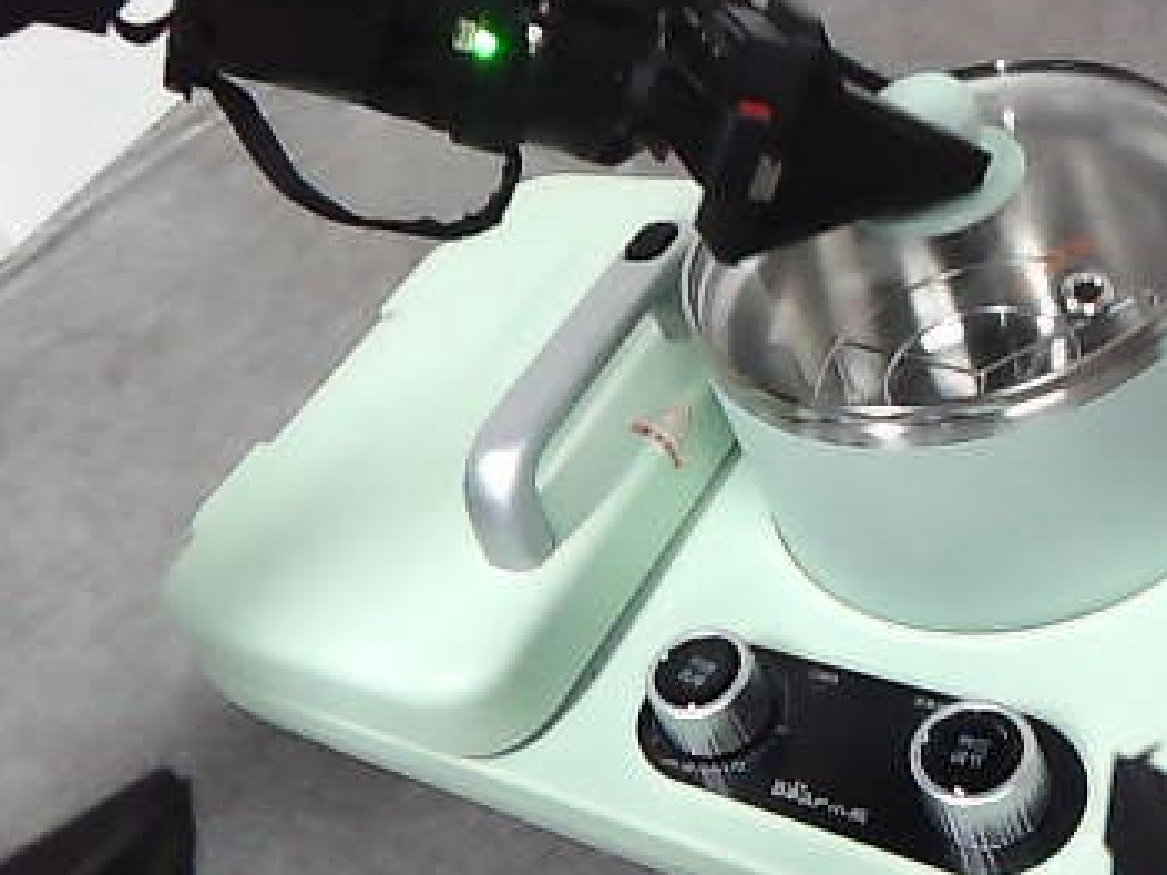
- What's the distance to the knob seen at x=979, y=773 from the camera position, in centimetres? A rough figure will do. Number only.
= 38
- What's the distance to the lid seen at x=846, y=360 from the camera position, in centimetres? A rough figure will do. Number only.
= 45
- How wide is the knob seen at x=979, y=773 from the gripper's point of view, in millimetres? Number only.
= 33
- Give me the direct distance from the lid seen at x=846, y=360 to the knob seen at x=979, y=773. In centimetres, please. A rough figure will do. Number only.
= 13
